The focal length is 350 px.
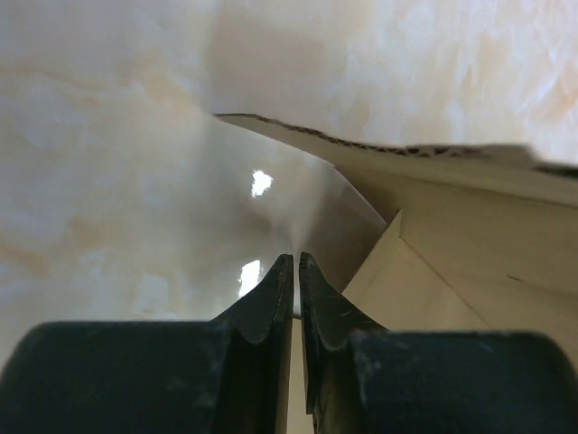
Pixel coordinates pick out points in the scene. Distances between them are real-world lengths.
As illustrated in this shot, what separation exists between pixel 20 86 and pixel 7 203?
0.119 feet

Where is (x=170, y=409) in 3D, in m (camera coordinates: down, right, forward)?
(0.016, -0.010, 0.030)

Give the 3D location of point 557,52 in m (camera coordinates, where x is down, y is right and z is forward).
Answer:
(-0.107, 0.171, 0.226)

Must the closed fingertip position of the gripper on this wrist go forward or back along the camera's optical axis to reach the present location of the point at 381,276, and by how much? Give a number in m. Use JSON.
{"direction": "forward", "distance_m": 0.050}

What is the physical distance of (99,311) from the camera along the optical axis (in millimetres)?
131

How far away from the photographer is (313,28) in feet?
0.473

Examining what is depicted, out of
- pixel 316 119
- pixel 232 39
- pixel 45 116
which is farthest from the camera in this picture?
pixel 316 119

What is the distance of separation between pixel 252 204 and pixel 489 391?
4.99 inches

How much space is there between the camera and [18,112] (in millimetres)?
106

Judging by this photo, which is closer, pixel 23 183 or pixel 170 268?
pixel 23 183

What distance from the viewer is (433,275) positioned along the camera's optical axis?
0.717 feet

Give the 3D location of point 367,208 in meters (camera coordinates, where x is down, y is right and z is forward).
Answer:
(-0.005, 0.038, 0.181)

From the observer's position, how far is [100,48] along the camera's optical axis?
4.40 inches

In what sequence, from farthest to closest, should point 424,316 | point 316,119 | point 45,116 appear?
point 424,316 > point 316,119 > point 45,116

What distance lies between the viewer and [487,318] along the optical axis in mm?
238

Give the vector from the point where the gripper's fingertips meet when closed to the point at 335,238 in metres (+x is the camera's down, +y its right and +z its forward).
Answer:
(-0.009, 0.020, 0.026)

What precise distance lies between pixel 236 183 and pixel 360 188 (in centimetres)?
6.2

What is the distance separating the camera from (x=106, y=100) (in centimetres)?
11.6

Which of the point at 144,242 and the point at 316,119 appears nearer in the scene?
the point at 144,242

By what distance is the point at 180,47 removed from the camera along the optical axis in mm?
123

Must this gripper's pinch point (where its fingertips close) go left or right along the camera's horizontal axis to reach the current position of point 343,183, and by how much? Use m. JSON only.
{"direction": "right", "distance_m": 0.023}

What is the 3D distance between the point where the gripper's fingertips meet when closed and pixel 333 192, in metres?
0.041

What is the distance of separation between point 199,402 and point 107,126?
11.3 cm

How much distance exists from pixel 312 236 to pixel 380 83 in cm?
7.9

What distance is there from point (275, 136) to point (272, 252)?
0.168 feet

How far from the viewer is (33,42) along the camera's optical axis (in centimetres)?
10.4

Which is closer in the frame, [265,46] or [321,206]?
[265,46]
